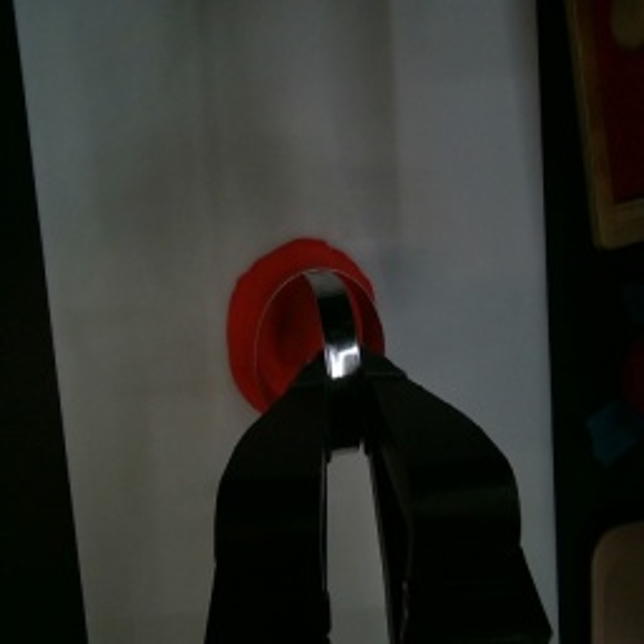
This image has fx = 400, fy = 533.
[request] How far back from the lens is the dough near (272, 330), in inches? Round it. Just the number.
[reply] 9
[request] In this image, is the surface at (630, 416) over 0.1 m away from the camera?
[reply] Yes.
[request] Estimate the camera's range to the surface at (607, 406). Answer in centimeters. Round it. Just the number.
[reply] 24
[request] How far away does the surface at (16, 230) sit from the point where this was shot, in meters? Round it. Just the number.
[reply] 0.22
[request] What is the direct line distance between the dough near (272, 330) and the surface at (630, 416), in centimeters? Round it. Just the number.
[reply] 22
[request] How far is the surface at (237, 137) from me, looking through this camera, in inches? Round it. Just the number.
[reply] 9
